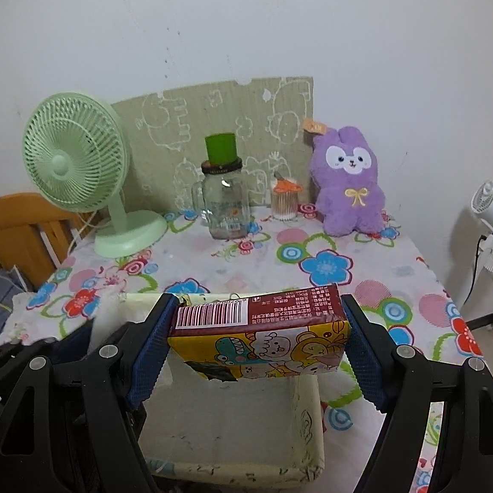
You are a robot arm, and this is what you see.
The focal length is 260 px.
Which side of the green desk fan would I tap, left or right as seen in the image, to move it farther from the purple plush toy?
Right.
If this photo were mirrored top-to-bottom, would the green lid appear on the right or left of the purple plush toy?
Left.
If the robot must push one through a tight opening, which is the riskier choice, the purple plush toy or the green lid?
The purple plush toy.
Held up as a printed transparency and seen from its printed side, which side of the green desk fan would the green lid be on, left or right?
Right.
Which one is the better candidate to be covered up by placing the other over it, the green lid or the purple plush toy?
The green lid.
